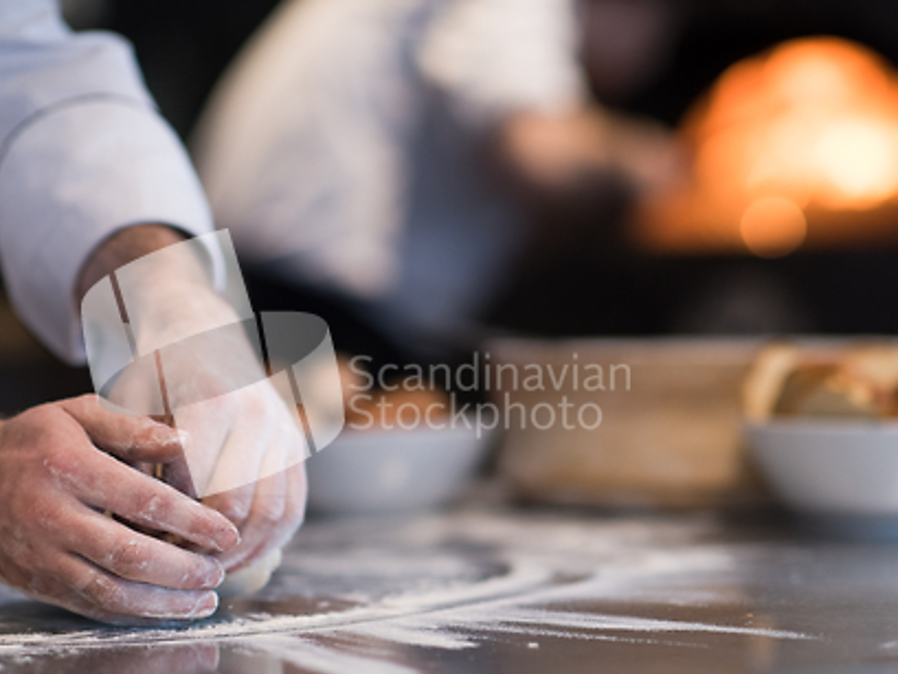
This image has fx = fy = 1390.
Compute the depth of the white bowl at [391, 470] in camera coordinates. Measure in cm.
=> 109.5
